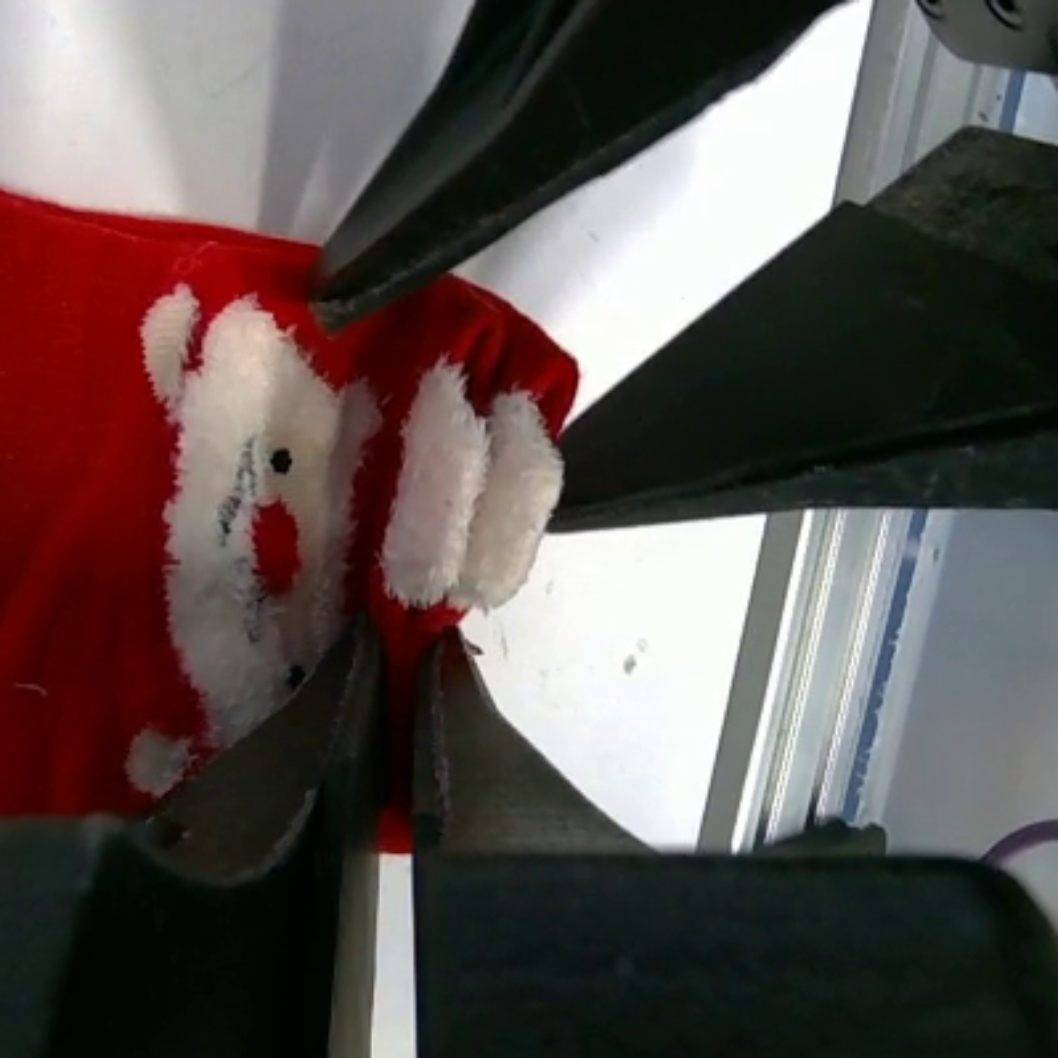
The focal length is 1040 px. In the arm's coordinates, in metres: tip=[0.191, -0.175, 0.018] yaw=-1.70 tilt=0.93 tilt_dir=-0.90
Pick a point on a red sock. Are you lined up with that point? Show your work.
Red sock: pixel (9, 494)
Going straight down, the gripper lands at: (363, 625)
Error right in the image ~ -0.051 m
Error up in the image ~ 0.029 m
Image right, in the arm's axes = (cos(yaw), sin(yaw)) = (cos(-1.70), sin(-1.70)) = (-0.129, -0.992)
Image up, in the arm's axes = (-sin(yaw), cos(yaw)) = (0.992, -0.129)
Move = error right * image right + error up * image up = -0.051 * (-0.129, -0.992) + 0.029 * (0.992, -0.129) = (0.035, 0.047) m
New position = tip + move = (0.191, -0.175) + (0.035, 0.047) = (0.226, -0.128) m
Length of the move = sqrt(0.035**2 + 0.047**2) = 0.059 m
Lined up (within 0.02 m)? 0.059 >= 0.02, so no
